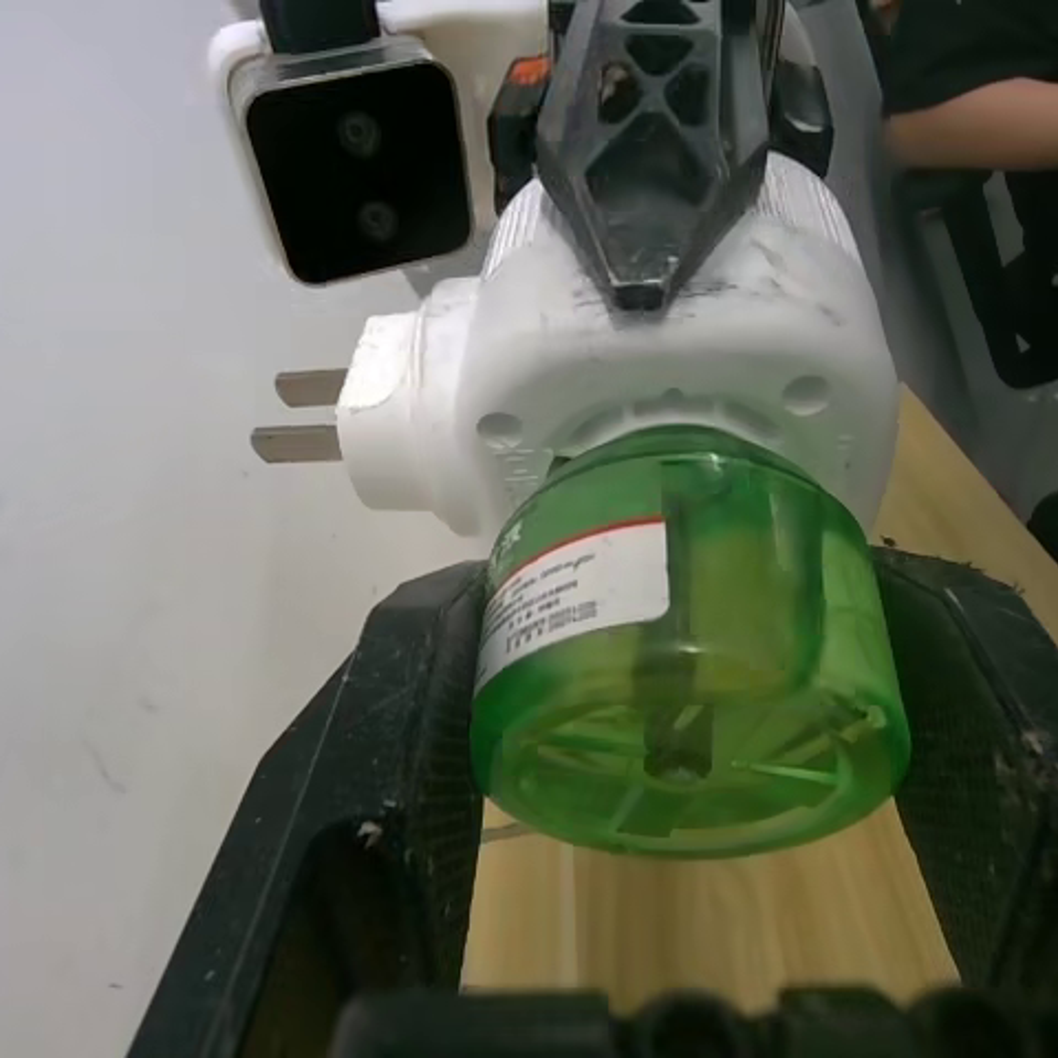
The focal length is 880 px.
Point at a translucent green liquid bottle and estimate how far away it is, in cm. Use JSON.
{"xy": [688, 682], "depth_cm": 7.0}
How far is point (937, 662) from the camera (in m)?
0.078
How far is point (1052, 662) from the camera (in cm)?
7.1
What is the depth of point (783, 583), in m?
0.075
